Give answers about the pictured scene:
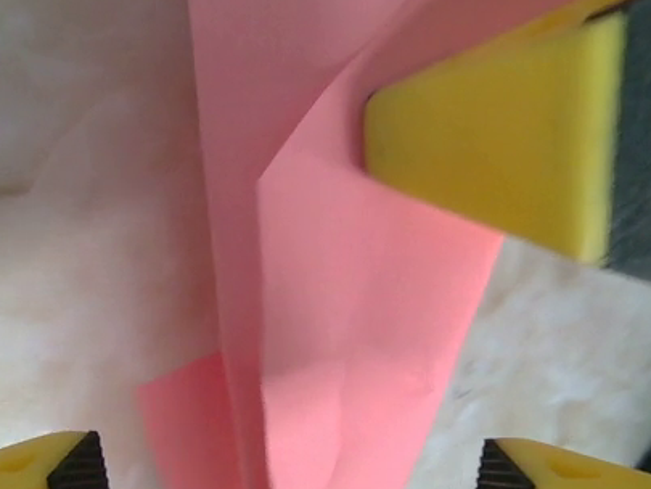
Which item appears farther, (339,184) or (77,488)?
(339,184)

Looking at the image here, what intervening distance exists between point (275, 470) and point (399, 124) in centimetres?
6.6

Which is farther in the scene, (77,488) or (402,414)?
(402,414)

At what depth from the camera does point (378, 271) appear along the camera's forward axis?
11.3cm

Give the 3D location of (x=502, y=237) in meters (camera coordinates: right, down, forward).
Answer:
(0.033, -0.001, 0.119)

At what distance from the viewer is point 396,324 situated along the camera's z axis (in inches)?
4.59

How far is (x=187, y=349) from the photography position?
0.539 feet

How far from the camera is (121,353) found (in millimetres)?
151

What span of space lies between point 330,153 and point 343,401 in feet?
0.148

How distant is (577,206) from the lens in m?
0.091

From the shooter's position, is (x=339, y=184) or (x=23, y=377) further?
(x=23, y=377)

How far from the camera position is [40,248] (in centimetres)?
13.5

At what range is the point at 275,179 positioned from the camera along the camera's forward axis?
10.8 cm

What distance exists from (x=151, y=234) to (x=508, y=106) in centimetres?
9.4

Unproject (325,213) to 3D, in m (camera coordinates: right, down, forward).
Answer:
(0.000, -0.005, 0.109)

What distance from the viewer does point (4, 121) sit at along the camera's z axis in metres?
0.128

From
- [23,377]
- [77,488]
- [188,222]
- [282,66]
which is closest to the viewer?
[77,488]

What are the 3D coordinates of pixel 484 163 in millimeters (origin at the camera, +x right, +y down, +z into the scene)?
(24, -12, 96)

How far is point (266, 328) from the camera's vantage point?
0.366 feet

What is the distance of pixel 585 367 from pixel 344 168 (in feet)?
0.894

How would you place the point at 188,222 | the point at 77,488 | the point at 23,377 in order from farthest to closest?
the point at 188,222
the point at 23,377
the point at 77,488

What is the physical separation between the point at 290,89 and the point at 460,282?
47mm

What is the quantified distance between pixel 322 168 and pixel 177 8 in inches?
2.93
